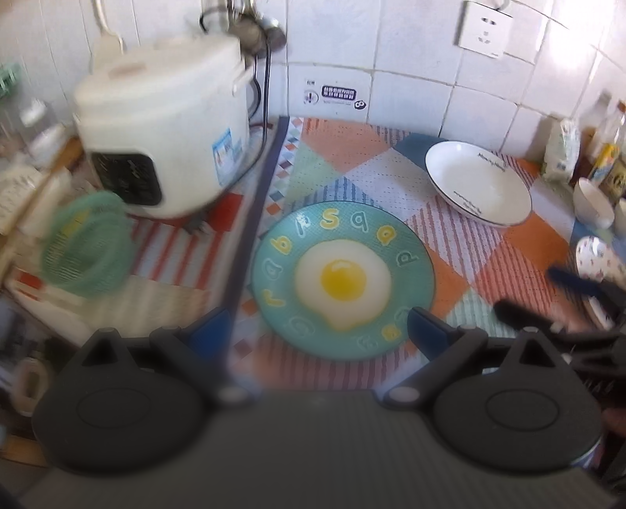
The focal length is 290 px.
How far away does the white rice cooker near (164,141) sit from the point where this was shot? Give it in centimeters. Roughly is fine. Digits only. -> 27
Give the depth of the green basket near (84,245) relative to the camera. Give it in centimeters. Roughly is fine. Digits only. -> 32
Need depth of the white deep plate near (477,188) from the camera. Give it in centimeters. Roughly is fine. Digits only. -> 43
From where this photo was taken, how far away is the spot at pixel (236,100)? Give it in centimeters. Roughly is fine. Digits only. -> 34
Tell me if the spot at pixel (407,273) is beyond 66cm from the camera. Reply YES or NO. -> NO
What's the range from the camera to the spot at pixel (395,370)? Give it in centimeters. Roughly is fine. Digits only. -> 27
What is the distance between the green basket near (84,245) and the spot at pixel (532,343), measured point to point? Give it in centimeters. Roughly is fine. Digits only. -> 47
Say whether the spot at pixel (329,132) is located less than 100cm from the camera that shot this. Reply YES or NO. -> YES
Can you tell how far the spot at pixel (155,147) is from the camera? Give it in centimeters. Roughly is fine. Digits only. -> 27
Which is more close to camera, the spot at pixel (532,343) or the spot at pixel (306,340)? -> spot at pixel (532,343)
